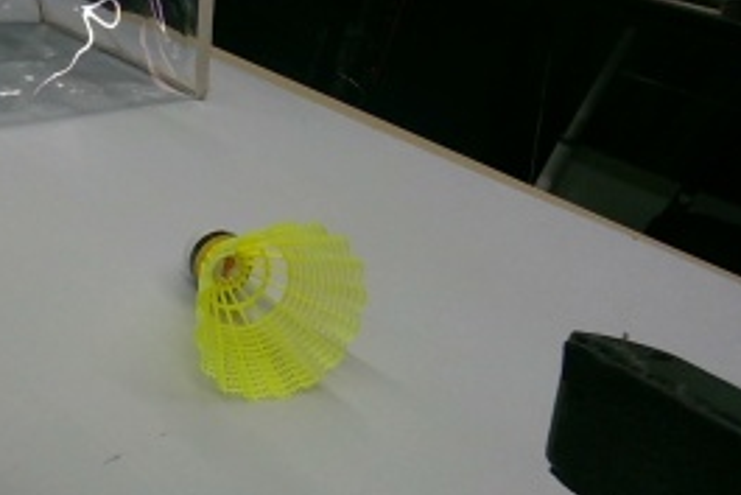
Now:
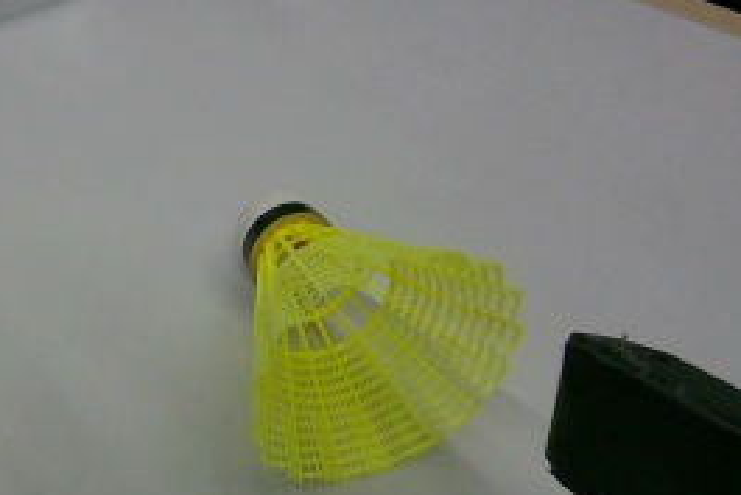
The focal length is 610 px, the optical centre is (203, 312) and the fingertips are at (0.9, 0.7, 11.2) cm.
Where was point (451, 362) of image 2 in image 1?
[325, 326]
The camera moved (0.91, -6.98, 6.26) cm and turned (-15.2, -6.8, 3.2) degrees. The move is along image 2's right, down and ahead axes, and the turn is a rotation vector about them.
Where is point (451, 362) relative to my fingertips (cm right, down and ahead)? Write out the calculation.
Same point in image 1: (325, 326)
Lens distortion: small
With the camera's turn undone = (325, 326) rotated by (15.2, 6.8, -3.2) degrees = (404, 149)
Disparity in y = 149 − 362 = -213 px
Pixels from centre = 149 − 312 = -163 px
Depth = (focal length × move down − pixels from centre × move ahead) / disparity = (610 × (-6.98) − (-163) × 6.26) / (-213) = (-4257.8 − (-1020.38)) / (-213) = -3237.42 / (-213) = 15.2 cm
Right of the camera = (x − centre x) × depth / focal length = (451 − 203) × 15.2 / 610 = 6.2 cm
Down from the camera = (y − centre y) × depth / focal length = (362 − 312) × 15.2 / 610 = 1.2 cm
Offset = (right, down, depth) − fingertips = (6.2, 1.2, 15.2) − (0.9, 0.7, 11.2) = (5.3, 0.5, 4.0) cm
Between the fingers? no
